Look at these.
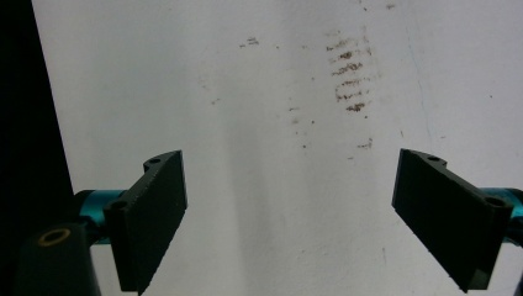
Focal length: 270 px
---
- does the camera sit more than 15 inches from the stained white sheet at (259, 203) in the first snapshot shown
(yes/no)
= No
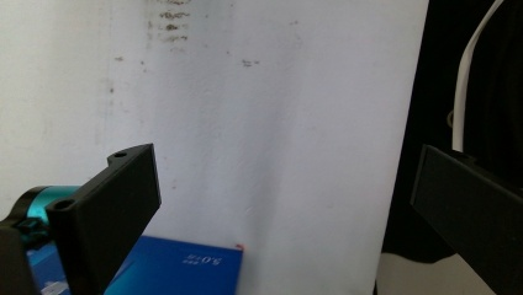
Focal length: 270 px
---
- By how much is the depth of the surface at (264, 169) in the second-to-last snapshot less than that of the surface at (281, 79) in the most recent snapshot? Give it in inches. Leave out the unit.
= 1.5
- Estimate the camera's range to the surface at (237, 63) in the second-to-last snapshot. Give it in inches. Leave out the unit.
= 8.7
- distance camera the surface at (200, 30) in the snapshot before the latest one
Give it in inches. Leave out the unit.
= 8.6
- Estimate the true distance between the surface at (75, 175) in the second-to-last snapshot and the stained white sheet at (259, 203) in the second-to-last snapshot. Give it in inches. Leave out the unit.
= 5.8
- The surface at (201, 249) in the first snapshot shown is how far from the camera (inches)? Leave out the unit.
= 8.5
